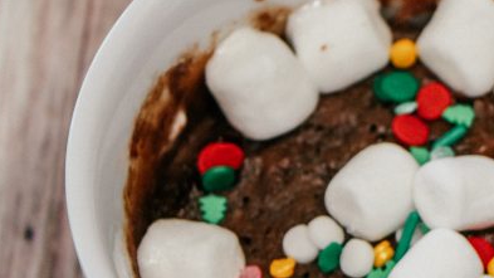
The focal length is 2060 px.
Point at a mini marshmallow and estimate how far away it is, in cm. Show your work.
Location: (260, 84)
Opposite edges: (223, 40), (297, 126)
Span in pixels = √((297 - 223)² + (126 - 40)²) = 113 px
Actual span ≈ 1.6 cm
Depth = focal length · actual span / span in pixels = 2060 · 1.6 / 113 = 29.2 cm
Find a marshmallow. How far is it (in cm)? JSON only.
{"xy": [469, 39], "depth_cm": 29.1}
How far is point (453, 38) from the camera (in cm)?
29.0
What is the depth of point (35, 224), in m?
0.32
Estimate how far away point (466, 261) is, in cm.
27.9
